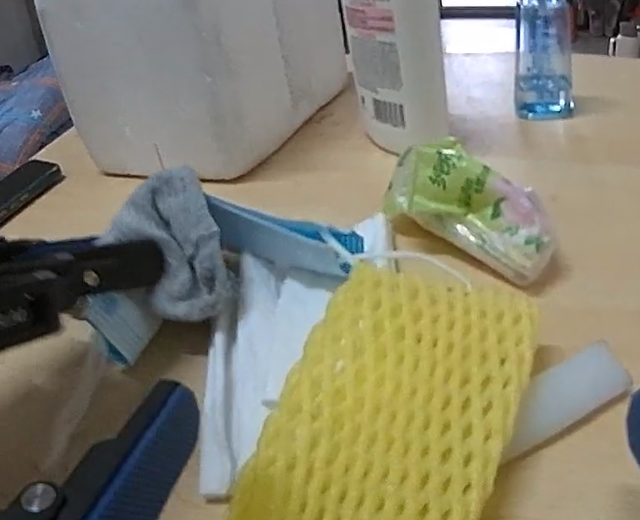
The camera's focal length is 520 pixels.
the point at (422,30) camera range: 10.3 in
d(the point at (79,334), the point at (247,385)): 4.4 in
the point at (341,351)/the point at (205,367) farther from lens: the point at (205,367)
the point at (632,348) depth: 6.6 in
